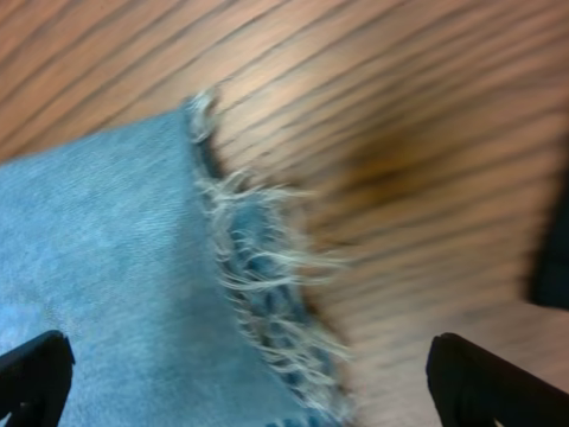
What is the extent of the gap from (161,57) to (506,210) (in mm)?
135

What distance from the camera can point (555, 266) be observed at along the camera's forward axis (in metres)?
0.143

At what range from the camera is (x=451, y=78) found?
0.133 meters

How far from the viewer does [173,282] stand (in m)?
0.155

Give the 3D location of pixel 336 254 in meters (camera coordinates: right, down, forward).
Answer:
(0.019, 0.016, 0.150)

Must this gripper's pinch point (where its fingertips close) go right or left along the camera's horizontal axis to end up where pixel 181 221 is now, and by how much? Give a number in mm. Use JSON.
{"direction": "left", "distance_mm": 32}

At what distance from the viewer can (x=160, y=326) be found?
6.30 inches

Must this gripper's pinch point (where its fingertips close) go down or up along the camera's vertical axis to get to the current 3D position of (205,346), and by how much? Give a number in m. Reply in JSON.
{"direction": "down", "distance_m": 0.022}

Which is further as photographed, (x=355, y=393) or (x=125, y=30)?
(x=355, y=393)

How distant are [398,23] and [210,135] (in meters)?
0.075

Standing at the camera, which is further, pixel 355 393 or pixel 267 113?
pixel 355 393

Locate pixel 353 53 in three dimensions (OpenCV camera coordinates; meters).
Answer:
(0.023, -0.054, 0.133)

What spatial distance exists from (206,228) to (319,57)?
75 millimetres

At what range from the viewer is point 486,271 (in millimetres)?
147

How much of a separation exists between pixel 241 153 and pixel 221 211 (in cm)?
2.4

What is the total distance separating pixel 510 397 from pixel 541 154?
0.315 ft

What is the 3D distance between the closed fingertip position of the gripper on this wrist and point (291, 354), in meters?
0.071

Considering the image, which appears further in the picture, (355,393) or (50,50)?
(355,393)

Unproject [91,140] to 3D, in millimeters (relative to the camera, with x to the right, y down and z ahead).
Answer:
(-76, -29, 145)

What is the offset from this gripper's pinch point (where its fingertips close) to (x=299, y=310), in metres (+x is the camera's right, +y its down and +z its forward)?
(0.015, 0.004, 0.061)

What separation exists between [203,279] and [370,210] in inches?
2.79

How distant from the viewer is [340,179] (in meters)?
0.143

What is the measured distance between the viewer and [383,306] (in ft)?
0.503

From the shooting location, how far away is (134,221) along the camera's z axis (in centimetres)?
14.9

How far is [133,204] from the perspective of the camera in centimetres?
14.7
